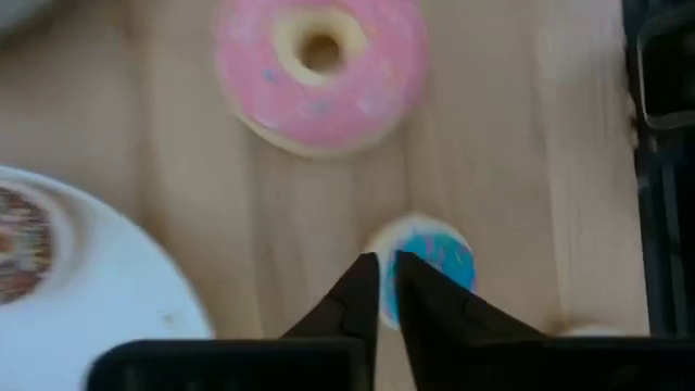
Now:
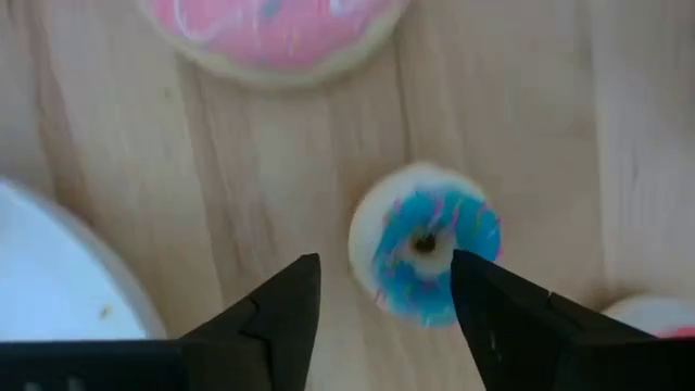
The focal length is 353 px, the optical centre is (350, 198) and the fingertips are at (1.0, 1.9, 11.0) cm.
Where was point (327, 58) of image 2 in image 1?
[355, 141]
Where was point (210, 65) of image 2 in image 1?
[273, 141]
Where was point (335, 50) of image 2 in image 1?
[360, 136]
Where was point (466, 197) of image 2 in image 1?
[451, 239]
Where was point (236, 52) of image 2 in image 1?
[295, 135]
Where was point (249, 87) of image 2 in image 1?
[295, 154]
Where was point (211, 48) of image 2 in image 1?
[279, 131]
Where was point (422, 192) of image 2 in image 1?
[419, 234]
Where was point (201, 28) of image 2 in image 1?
[273, 119]
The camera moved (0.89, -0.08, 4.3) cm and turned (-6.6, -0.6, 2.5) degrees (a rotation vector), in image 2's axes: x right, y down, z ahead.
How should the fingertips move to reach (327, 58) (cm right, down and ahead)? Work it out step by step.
In image 1: (355, 141)
Lens distortion: small
Corrected for the turn = (355, 141) rotated by (6.6, 0.6, -2.5) degrees = (355, 98)
Disparity in y = 98 - 58 = 40 px
Pixels from centre = 98 - 198 = -100 px
Depth = (focal length × move down - pixels from centre × move ahead) / disparity = (353 × (-0.08) - (-100) × 4.3) / 40 = (-28.24 - (-430)) / 40 = 401.76 / 40 = 10.0 cm
Right of the camera = (x - centre x) × depth / focal length = (327 - 350) × 10.0 / 353 = -0.7 cm
Down from the camera = (y - centre y) × depth / focal length = (58 - 198) × 10.0 / 353 = -4.0 cm
From the fingertips = (right, down, depth) - fingertips = (-0.7, -4.0, 10.0) - (1.0, 1.9, 11.0) = (-1.7, -5.9, -1.0) cm
Would the fingertips close on that exact spot? no
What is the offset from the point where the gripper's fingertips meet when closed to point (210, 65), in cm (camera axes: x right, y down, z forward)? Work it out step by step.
In image 1: (273, 141)
Lens distortion: small
Corrected for the turn = (273, 141) rotated by (6.6, 0.6, -2.5) degrees = (272, 102)
Disparity in x = 272 - 210 = 62 px
Pixels from centre = 272 - 350 = -78 px
Depth = (focal length × move right - pixels from centre × move ahead) / disparity = (353 × 0.89 - (-78) × 4.3) / 62 = (314.17 - (-335.4)) / 62 = 649.57 / 62 = 10.5 cm
Right of the camera = (x - centre x) × depth / focal length = (210 - 350) × 10.5 / 353 = -4.2 cm
Down from the camera = (y - centre y) × depth / focal length = (65 - 198) × 10.5 / 353 = -4.0 cm
From the fingertips = (right, down, depth) - fingertips = (-4.2, -4.0, 10.5) - (1.0, 1.9, 11.0) = (-5.2, -5.9, -0.5) cm
Would the fingertips close on that exact spot? no
